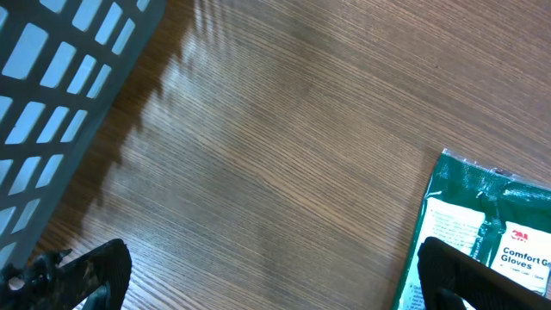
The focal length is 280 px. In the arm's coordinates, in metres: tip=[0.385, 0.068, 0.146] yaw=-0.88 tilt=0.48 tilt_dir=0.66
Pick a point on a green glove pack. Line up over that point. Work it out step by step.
Green glove pack: pixel (485, 212)
Going straight down, the gripper lands at: (272, 197)
Error right in the image ≈ 0.192 m
Error up in the image ≈ -0.012 m
Image right, in the arm's axes = (cos(yaw), sin(yaw)) = (cos(-0.88), sin(-0.88)) = (0.637, -0.771)
Image up, in the arm's axes = (-sin(yaw), cos(yaw)) = (0.771, 0.637)
Move = error right · image right + error up · image up = 0.192 · (0.637, -0.771) + (-0.012) · (0.771, 0.637) = (0.113, -0.156) m
Target = tip + move = (0.385, 0.068) + (0.113, -0.156) = (0.498, -0.088) m
Length of the move = √(0.113² + (-0.156)²) = 0.193 m
Lined up before the move (within 0.02 m)? 0.193 ≥ 0.02, so no
